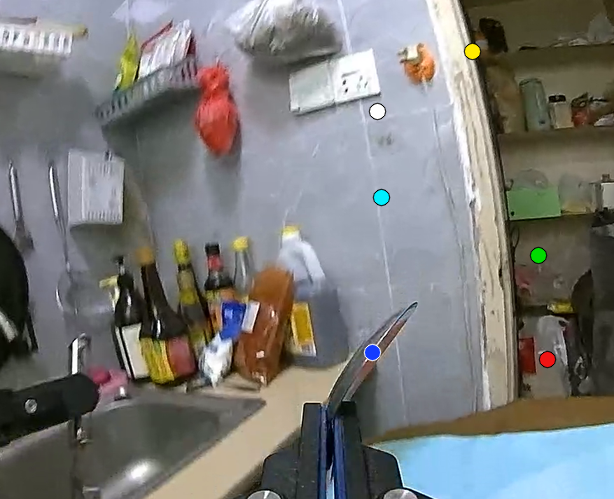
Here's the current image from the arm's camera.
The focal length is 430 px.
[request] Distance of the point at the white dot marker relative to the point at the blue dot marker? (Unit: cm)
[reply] 67.5 cm
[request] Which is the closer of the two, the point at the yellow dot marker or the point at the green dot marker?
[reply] the point at the yellow dot marker
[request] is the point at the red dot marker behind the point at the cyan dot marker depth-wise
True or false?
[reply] true
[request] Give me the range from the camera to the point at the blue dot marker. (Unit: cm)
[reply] 12.0 cm
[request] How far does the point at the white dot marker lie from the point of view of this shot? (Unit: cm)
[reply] 72.8 cm
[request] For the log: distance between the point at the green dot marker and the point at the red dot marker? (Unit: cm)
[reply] 56.2 cm
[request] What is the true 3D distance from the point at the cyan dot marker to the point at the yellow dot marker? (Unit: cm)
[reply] 32.6 cm
